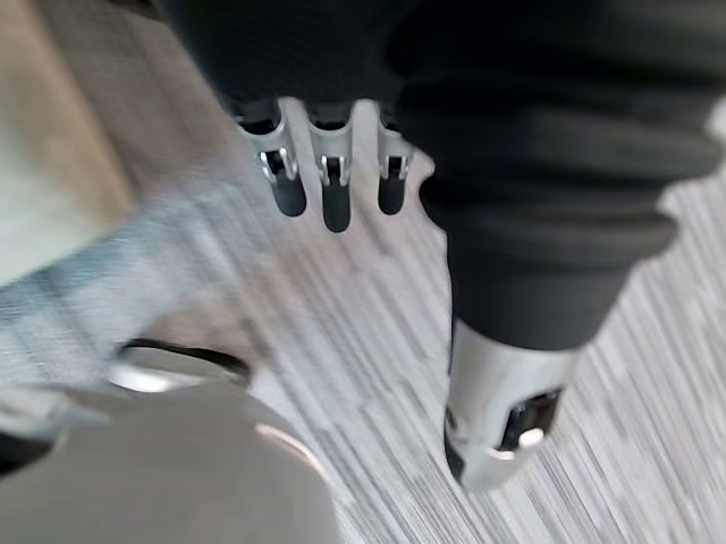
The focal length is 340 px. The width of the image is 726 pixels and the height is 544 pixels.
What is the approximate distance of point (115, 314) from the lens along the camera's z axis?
46.5cm

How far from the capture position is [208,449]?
0.171 m

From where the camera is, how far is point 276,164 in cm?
15.0

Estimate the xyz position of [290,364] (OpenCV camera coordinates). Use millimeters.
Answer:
(-129, 134, 546)

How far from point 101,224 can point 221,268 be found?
15.0cm

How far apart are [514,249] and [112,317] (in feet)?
1.811

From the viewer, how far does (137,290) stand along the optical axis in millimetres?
476

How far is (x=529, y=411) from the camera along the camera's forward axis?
94mm

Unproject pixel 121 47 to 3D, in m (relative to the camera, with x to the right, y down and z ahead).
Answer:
(-0.352, -0.328, 0.483)

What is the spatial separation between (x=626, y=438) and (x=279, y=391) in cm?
86.4

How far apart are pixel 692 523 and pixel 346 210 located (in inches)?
54.61

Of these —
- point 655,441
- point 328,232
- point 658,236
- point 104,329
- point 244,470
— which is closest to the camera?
point 658,236

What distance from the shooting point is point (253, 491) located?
0.163m

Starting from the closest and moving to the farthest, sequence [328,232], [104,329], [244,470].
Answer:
[244,470], [104,329], [328,232]

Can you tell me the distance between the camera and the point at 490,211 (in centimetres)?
6.2

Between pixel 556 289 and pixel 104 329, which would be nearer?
pixel 556 289

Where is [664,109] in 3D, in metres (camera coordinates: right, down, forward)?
(0.041, -0.024, 0.048)

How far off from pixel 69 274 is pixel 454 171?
56.2cm

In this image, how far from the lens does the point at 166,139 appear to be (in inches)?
19.63

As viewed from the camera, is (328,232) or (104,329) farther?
(328,232)

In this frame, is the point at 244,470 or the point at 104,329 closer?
the point at 244,470

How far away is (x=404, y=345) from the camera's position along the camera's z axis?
627mm

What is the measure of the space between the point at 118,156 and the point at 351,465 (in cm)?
58.2
